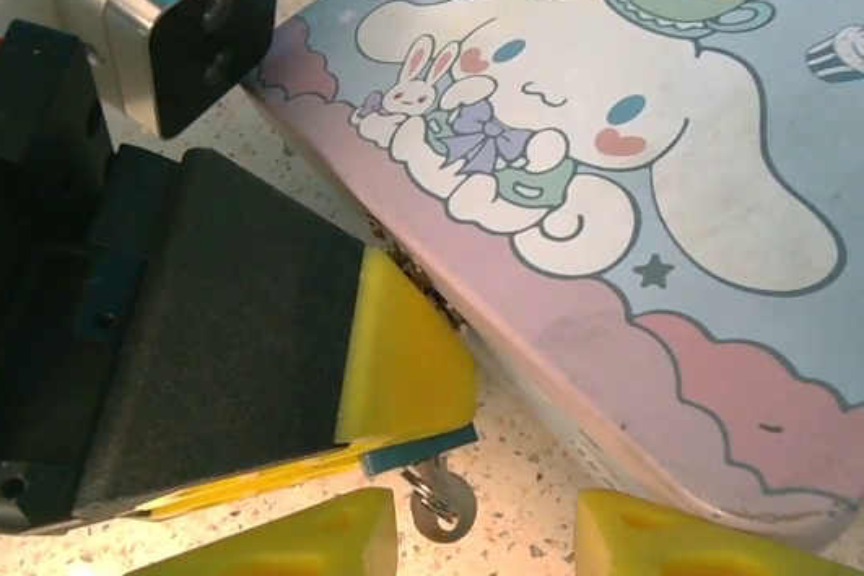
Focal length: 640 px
Question: Where's the pale-blue rectangular tin located at x=669, y=163 relative to the claw, left or right?
Answer: right

Question: The pale-blue rectangular tin located at x=669, y=163 relative to the end effector axis, up/down, as seen from the wrist camera? [centimeters]
Answer: 4 up

